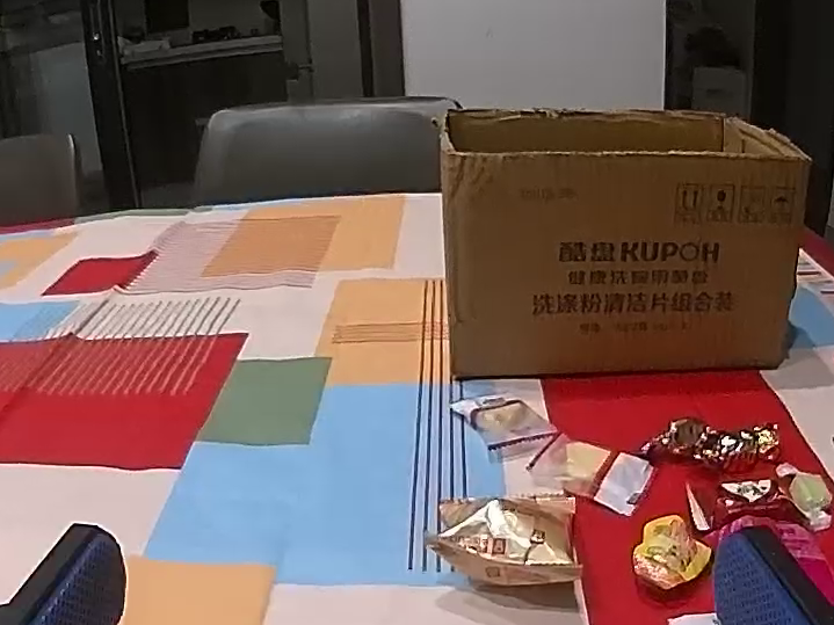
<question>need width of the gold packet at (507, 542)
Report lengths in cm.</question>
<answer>3.8</answer>
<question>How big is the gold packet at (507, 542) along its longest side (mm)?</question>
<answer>61</answer>
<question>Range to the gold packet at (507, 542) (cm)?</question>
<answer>28.9</answer>
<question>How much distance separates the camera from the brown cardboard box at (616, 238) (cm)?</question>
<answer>41.7</answer>
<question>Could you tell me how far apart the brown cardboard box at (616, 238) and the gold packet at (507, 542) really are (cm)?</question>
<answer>21.0</answer>
